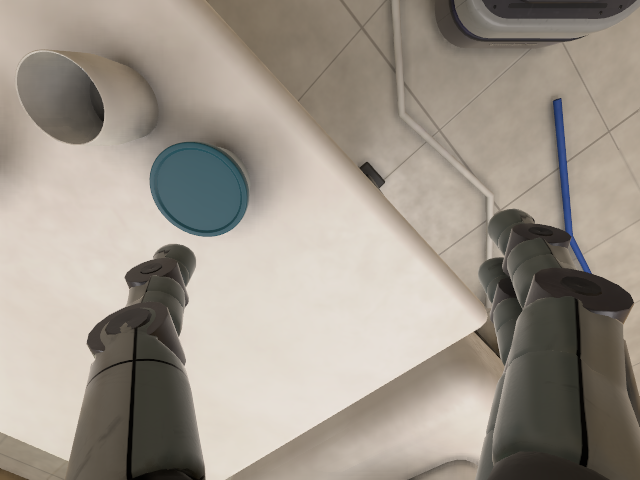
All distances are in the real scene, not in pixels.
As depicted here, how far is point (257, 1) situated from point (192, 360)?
1071 millimetres

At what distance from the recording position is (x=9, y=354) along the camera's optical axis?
1.465ft

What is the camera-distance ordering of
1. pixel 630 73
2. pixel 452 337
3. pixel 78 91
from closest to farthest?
pixel 78 91, pixel 452 337, pixel 630 73

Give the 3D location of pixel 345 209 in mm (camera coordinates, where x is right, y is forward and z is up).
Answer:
(31, 331, 37)

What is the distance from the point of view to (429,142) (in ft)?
3.433

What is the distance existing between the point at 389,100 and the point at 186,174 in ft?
3.135

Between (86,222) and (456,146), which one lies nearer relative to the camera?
(86,222)

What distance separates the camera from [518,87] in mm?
989

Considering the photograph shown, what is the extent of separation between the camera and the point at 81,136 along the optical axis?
0.260 meters

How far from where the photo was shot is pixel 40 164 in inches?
12.40

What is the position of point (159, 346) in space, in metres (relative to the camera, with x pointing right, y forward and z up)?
(-0.041, 0.071, -0.027)

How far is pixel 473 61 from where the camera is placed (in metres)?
0.959

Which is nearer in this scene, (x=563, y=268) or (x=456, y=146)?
(x=563, y=268)

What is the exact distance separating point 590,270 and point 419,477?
1202 millimetres

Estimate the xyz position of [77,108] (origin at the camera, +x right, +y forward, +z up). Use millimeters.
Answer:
(-238, 271, 129)

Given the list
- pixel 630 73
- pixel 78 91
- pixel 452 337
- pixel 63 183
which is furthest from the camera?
pixel 630 73

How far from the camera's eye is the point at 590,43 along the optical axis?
0.931 metres

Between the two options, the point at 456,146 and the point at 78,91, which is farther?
the point at 456,146

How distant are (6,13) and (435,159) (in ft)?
3.724

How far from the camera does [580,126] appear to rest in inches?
40.94

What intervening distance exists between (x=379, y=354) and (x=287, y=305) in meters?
0.167

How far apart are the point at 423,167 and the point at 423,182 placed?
0.202 feet

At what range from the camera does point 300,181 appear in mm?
318
